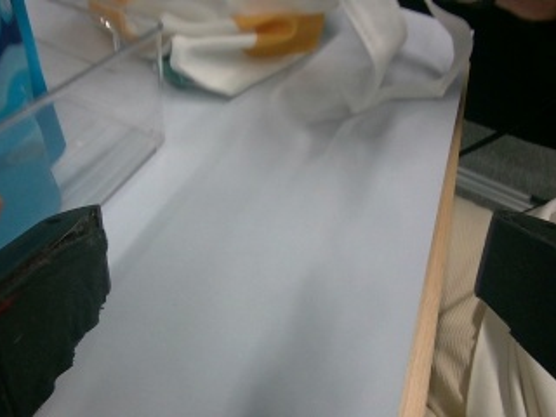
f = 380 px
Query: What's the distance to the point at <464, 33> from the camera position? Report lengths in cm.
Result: Roughly 35.7 cm.
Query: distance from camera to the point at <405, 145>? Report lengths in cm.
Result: Roughly 29.2 cm.
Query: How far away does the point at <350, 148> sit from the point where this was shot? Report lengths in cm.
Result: Roughly 27.7 cm.
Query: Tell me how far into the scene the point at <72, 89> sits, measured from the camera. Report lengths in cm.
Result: Roughly 15.1 cm.
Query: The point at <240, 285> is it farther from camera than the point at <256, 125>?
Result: No.
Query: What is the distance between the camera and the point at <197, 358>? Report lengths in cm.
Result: Roughly 16.3 cm.
